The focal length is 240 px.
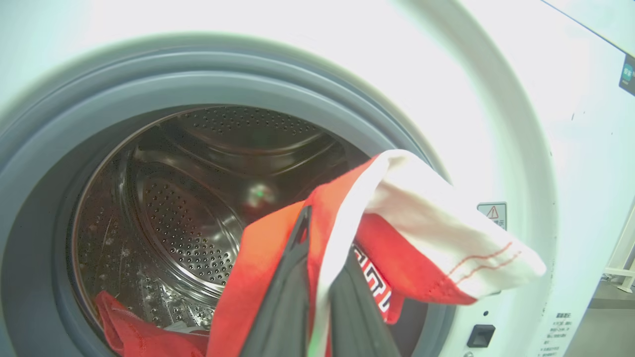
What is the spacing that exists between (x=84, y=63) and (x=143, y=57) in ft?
0.107

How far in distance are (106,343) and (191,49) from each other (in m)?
0.282

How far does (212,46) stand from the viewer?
0.137m

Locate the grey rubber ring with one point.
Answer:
(198, 84)

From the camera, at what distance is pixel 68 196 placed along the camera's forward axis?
7.68 inches

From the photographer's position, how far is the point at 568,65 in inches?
5.63

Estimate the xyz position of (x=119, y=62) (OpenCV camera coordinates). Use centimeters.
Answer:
(-11.4, -7.4, 13.4)

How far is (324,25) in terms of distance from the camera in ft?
0.453

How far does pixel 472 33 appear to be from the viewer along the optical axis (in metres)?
0.140

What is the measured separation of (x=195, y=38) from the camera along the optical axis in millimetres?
134

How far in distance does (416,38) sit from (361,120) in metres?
0.059

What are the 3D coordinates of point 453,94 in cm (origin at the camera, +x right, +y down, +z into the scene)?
(9.0, -6.4, 15.9)

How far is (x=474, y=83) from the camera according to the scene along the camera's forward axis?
15.6 cm

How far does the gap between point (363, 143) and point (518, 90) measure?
0.336 ft

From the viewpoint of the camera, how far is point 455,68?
0.155 metres
